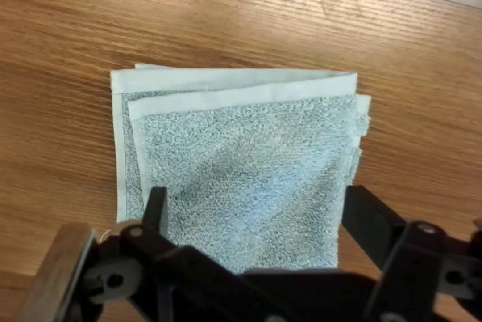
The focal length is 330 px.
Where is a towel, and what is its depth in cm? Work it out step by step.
Location: (247, 143)
Edges: (118, 167), (354, 173)
Size in the image = √((354 − 118)² + (173 − 167)²) = 236 px
Real size ≈ 19.1 cm
Distance from the camera = focal length × real size ÷ size in the image = 330 × 19.1 ÷ 236 = 26.7 cm
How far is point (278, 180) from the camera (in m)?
0.27
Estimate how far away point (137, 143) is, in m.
0.25
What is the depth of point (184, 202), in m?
0.27
